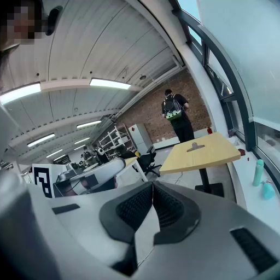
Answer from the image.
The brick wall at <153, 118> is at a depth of 3.2 metres.
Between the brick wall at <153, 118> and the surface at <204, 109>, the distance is 1.9 metres.
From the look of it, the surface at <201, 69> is 1.0 metres from the camera.
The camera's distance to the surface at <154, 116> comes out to 3.2 metres.
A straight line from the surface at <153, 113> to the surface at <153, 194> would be 3.3 metres long.
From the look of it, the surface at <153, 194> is 0.1 metres from the camera.
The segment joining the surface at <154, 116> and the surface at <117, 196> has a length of 3.3 metres.
